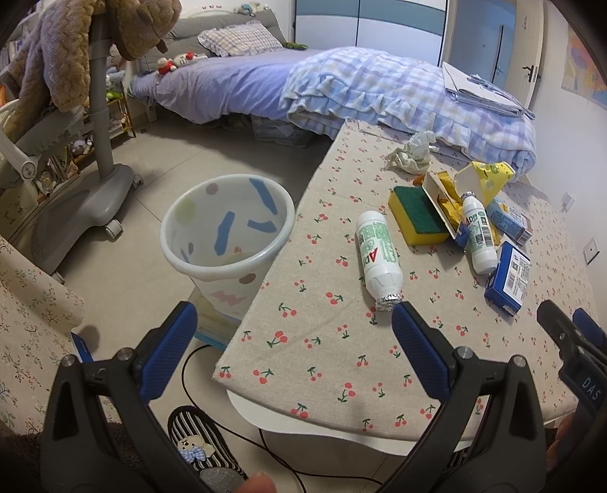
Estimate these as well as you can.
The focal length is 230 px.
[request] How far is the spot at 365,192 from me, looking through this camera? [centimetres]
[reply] 32.9
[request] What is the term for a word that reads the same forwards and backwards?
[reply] Such a word is called a palindrome.
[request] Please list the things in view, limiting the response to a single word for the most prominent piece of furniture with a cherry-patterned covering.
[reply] Table
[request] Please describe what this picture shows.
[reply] The picture shows a bedroom in which a cloth-covered table holds white bottles, a sponge, small boxes and crumpled material, with a white bin beside it and a bed in the background.
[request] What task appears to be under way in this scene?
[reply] The gripper appears to be tidying the tabletop, possibly by placing items in the bin.
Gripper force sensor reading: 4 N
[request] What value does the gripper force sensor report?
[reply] It reports 4 N.
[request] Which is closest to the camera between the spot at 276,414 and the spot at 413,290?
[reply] spot at 276,414
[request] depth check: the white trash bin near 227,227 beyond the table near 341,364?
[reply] yep
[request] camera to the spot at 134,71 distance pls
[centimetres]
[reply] 104.7
